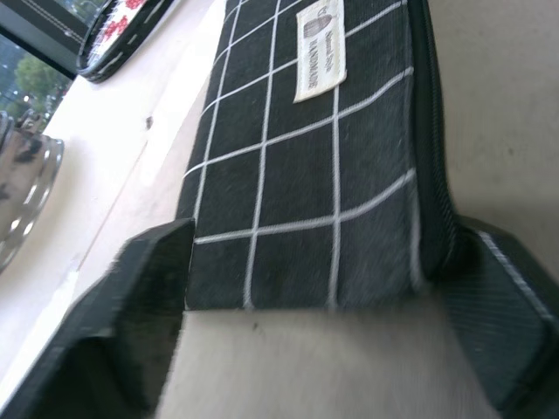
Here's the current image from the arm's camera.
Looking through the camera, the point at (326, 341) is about 4.1 inches away.
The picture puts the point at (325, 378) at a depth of 3.9 inches.
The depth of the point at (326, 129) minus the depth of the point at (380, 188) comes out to 1.0 inches.
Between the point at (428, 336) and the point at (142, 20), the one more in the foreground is the point at (428, 336).
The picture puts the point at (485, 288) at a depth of 2.7 inches.
